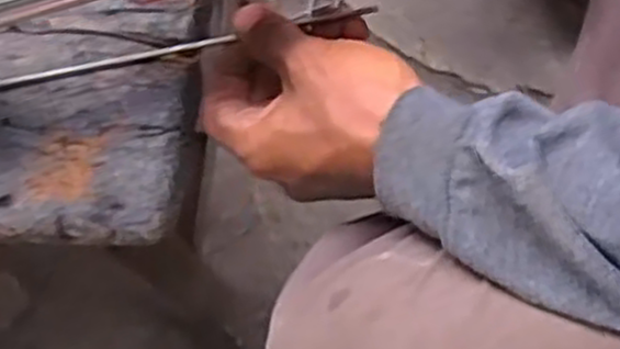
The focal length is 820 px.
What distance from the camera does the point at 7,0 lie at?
34.7 cm

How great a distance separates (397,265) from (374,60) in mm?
86

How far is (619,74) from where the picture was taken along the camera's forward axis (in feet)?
1.191

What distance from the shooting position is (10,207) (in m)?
0.419

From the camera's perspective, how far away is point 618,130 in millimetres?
296

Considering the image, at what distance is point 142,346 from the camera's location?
81.0 centimetres

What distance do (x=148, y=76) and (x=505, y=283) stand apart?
0.208 meters

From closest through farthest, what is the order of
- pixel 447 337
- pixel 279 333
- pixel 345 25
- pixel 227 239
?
pixel 447 337, pixel 279 333, pixel 345 25, pixel 227 239

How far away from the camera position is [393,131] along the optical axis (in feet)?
1.086

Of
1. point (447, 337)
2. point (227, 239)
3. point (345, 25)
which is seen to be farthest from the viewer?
point (227, 239)

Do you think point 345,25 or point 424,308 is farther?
point 345,25

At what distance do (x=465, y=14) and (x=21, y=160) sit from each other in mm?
514

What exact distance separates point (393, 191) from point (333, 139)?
0.113 feet

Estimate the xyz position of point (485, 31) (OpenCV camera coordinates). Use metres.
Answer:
(0.178, -0.145, 0.815)

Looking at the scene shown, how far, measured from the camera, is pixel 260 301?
810 mm

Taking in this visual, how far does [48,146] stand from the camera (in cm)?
42.1

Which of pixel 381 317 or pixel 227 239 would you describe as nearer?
pixel 381 317

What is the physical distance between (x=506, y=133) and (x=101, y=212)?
0.198 m

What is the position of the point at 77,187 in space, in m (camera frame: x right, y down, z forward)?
(-0.106, 0.005, 0.416)

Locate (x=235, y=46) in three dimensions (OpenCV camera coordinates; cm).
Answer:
(-3.5, -6.3, 41.4)

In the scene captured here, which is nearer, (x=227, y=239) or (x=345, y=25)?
(x=345, y=25)

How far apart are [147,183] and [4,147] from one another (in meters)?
0.070

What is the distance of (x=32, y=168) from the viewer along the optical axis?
1.379 ft
